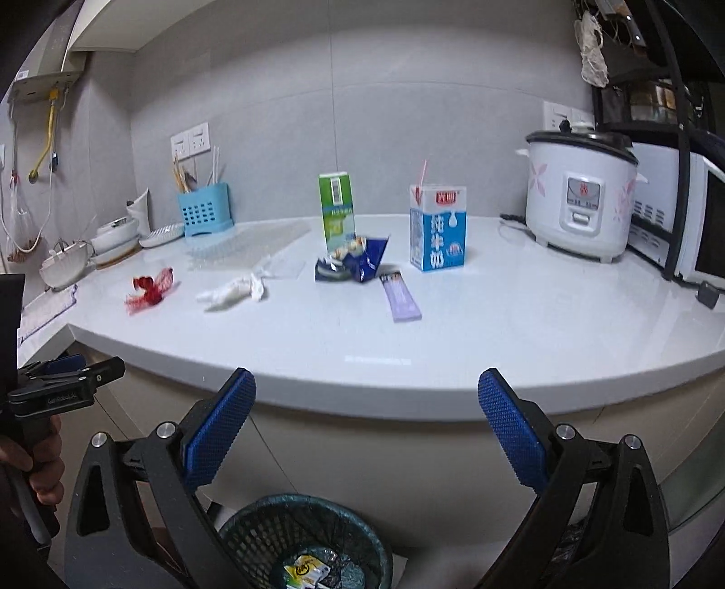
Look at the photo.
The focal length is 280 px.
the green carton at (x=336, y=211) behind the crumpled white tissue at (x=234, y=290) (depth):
11 cm.
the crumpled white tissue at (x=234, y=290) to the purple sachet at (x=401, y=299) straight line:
19 cm.
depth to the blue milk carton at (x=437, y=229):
34 cm.
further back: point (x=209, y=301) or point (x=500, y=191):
Point (x=500, y=191).
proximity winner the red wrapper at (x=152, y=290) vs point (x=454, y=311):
Point (x=454, y=311).
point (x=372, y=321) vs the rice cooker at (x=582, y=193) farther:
The rice cooker at (x=582, y=193).
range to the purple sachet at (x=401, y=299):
29 cm.
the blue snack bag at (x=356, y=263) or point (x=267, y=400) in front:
Point (x=267, y=400).
